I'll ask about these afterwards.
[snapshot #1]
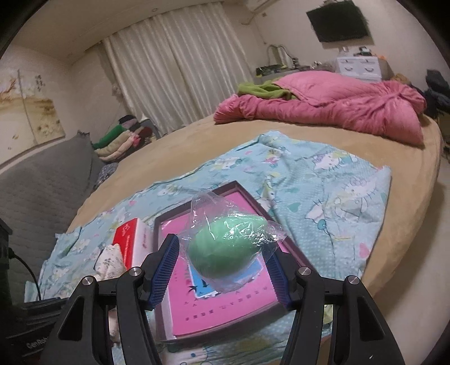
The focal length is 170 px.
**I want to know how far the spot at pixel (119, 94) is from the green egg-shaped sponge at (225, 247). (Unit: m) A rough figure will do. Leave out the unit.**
3.1

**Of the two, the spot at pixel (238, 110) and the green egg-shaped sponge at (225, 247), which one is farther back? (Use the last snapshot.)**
spot at pixel (238, 110)

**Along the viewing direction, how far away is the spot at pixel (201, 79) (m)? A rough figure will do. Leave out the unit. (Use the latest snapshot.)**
2.5

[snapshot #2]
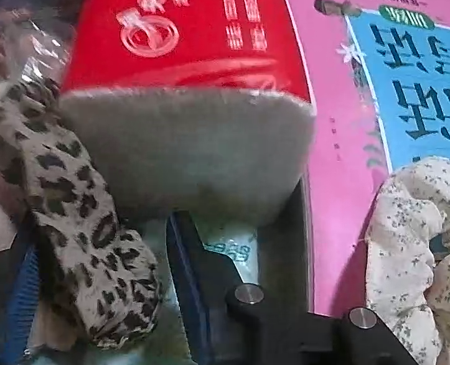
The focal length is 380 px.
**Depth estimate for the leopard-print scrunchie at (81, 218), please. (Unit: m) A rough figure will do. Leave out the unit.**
0.1

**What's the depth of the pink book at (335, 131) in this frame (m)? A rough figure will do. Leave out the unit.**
0.2

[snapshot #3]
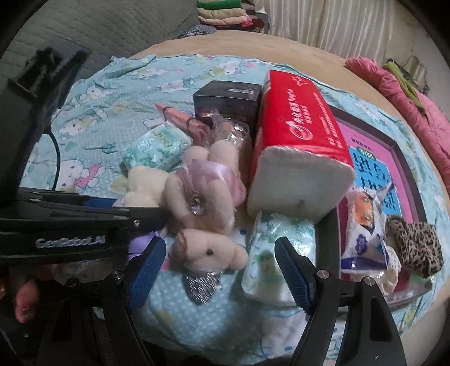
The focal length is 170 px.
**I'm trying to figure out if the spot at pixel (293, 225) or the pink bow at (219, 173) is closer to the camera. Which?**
pink bow at (219, 173)

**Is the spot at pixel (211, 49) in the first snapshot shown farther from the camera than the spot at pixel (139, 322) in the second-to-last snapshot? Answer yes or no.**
Yes.

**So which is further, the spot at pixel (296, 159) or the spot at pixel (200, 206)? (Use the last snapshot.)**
spot at pixel (200, 206)

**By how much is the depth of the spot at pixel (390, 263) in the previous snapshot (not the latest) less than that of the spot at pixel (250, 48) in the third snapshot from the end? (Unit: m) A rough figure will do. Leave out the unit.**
2.3

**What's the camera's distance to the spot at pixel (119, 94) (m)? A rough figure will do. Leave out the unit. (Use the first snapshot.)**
2.1

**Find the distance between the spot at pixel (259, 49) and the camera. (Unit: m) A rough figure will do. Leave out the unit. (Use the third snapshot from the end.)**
2.5

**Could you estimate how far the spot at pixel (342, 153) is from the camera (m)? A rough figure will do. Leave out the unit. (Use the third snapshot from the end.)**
0.4

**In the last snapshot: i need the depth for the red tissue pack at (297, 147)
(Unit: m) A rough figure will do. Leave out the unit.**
0.1

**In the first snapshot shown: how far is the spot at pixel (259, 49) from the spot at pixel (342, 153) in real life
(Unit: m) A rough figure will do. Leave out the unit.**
3.4

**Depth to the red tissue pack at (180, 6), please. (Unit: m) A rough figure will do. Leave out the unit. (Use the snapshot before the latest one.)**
0.1

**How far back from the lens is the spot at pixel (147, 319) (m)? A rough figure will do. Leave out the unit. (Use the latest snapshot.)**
0.1

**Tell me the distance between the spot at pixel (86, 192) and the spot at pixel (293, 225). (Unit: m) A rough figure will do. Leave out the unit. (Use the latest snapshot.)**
0.2

